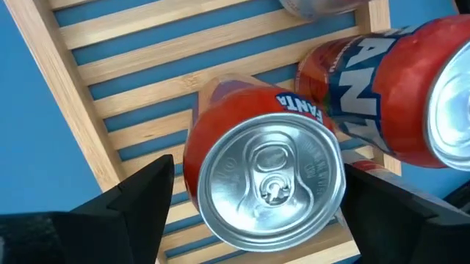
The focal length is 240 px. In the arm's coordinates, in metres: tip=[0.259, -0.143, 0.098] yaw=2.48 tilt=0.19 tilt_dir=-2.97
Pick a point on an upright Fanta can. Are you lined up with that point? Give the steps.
Upright Fanta can: pixel (265, 182)
Where the gripper would land: (259, 174)
Gap right in the picture: about -0.003 m
Gap up in the picture: about 0.007 m (measured parallel to the ground, though from here the point appears below the landing spot)
Picture right, in the arm's axes = (cos(yaw), sin(yaw)) = (cos(2.48), sin(2.48)) = (-0.789, 0.614)
Picture up, in the arm's axes = (-sin(yaw), cos(yaw)) = (-0.614, -0.789)
Move = gap right * picture right + gap up * picture up = -0.003 * (-0.789, 0.614) + 0.007 * (-0.614, -0.789) = (-0.002, -0.007) m
Target = tip + move = (0.259, -0.143) + (-0.002, -0.007) = (0.257, -0.150) m
Length of the move = sqrt((-0.002)^2 + (-0.007)^2) = 0.007 m
Lined up (within 0.02 m)? 0.007 < 0.02, so yes
